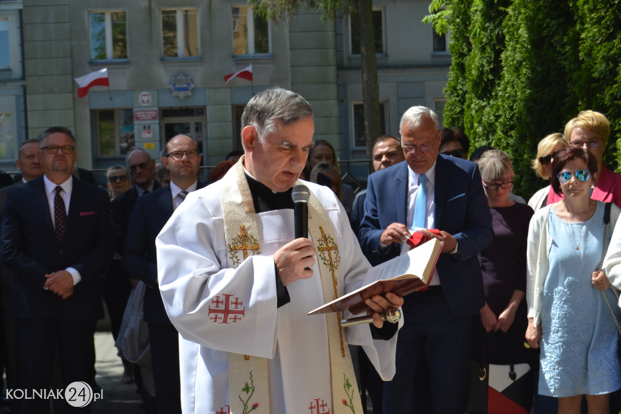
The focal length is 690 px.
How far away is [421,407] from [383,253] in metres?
1.25

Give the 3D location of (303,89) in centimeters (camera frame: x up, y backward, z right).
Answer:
(379, -2238, -23)

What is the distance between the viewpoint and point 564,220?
472 cm

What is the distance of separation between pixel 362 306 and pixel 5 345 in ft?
15.2

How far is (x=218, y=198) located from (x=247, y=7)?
20.8m

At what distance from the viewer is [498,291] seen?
505 cm

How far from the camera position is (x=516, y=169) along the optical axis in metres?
7.14

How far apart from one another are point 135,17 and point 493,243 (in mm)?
19749

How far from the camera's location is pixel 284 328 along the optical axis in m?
2.80

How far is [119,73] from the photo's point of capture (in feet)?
73.8

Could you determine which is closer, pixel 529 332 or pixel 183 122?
pixel 529 332

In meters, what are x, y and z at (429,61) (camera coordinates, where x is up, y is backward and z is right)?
(4.94, -23.56, 4.03)

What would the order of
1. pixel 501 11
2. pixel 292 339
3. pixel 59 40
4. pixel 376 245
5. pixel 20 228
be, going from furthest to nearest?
pixel 59 40
pixel 501 11
pixel 20 228
pixel 376 245
pixel 292 339

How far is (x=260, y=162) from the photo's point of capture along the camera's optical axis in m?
2.81

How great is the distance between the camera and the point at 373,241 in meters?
4.50

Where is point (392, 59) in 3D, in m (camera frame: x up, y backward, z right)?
(5.01, -23.59, 2.78)

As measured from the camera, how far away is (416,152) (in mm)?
4594

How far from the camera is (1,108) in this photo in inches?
904

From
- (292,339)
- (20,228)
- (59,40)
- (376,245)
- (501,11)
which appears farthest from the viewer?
(59,40)

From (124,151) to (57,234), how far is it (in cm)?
1873

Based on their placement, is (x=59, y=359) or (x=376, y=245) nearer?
(x=376, y=245)

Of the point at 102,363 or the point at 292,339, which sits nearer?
the point at 292,339

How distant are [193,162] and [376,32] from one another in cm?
1946
